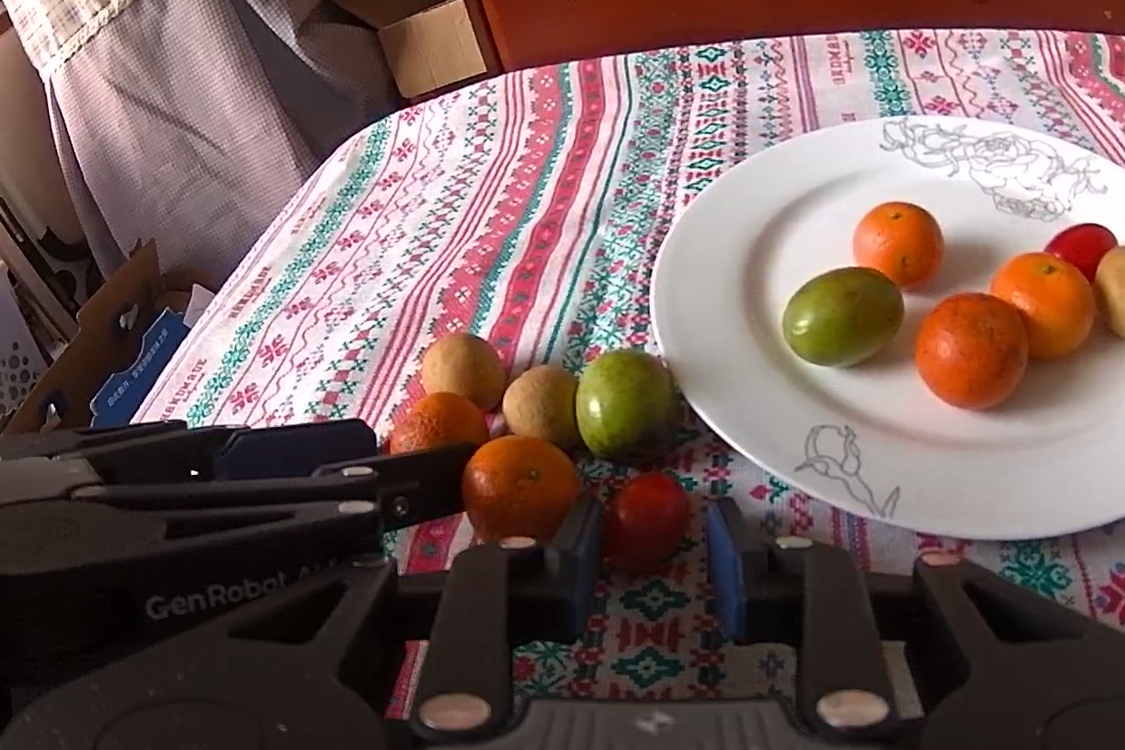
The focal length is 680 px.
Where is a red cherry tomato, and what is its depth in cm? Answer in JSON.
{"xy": [649, 512], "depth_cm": 15.2}
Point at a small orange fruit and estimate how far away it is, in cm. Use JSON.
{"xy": [1042, 287], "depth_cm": 16.9}
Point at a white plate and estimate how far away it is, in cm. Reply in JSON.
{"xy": [1103, 430], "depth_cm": 15.5}
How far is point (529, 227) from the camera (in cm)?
29.5
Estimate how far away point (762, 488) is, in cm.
17.7
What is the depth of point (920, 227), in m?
0.201
